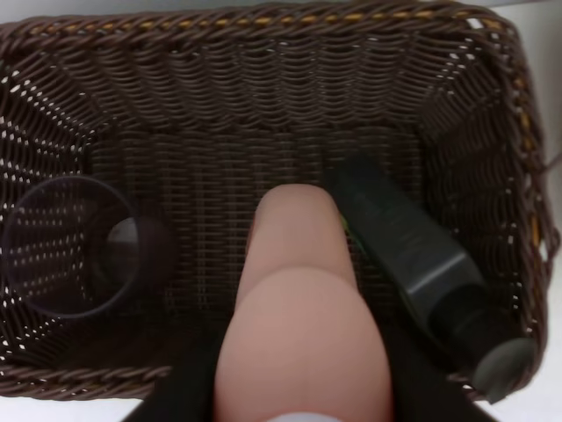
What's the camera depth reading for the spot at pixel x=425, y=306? The spot at pixel x=425, y=306 lies at roughly 9.5 in from the camera.
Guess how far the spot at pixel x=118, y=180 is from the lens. The spot at pixel x=118, y=180 is at a depth of 14.3 in.
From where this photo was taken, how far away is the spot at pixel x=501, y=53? Along the camera's viewing axis, the spot at pixel x=501, y=53 is 10.4 in out.
